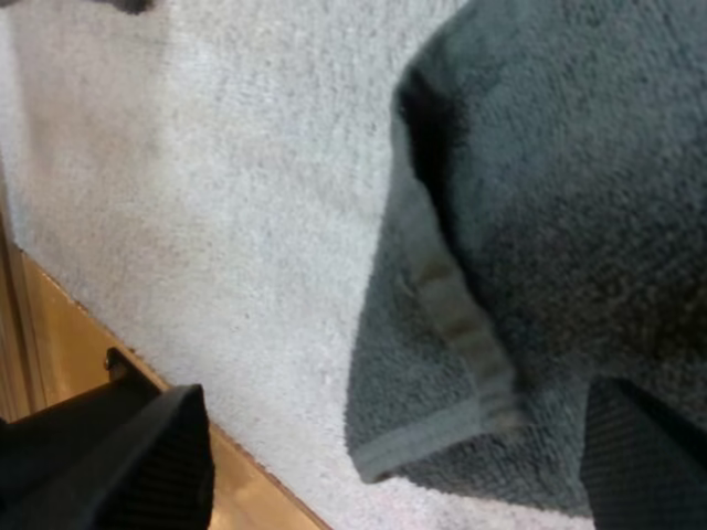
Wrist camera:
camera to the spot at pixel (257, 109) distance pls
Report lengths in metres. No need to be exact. ~0.23 metres
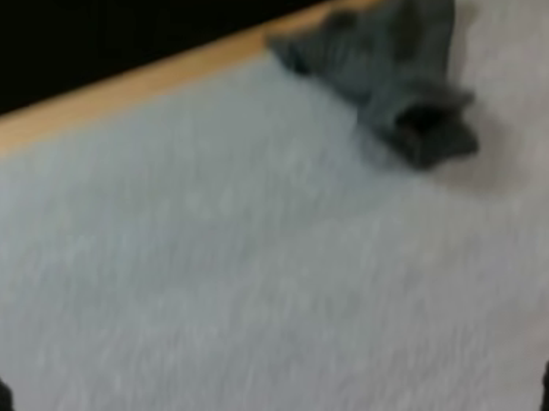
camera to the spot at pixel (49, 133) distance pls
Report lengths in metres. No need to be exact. ~0.76 metres
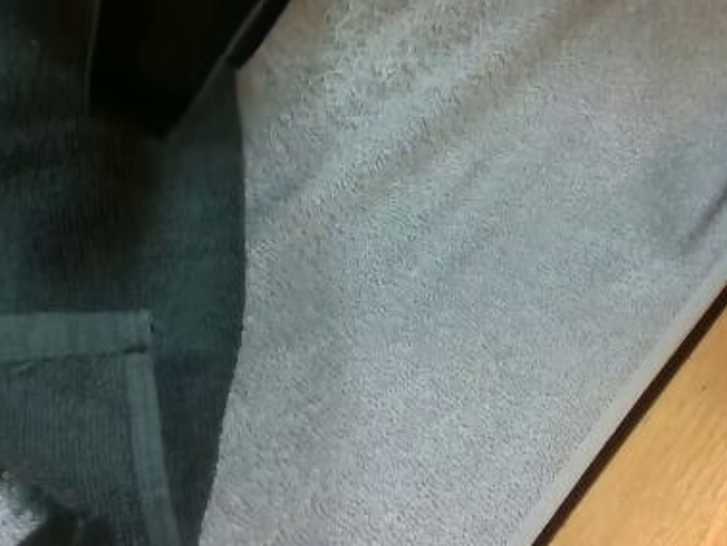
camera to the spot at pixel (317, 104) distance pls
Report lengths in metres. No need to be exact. ~0.47 metres
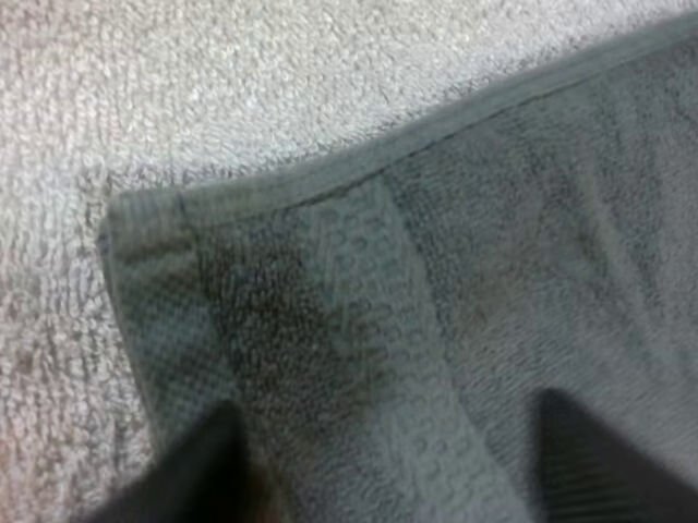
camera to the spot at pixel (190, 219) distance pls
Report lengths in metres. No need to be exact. ~0.15 metres
